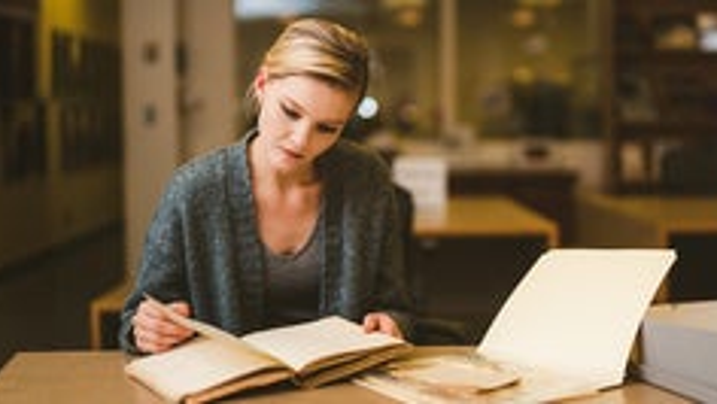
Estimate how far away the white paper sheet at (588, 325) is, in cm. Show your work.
Endpoints: (477, 351), (675, 253)
Actual size ≈ 31.3 cm
Apparent size = √((675 - 477)² + (351 - 253)²) = 221 px
Focal length ≈ 1420 px
Distance = focal length · actual size / apparent size = 1420 · 31.3 / 221 = 201.1 cm
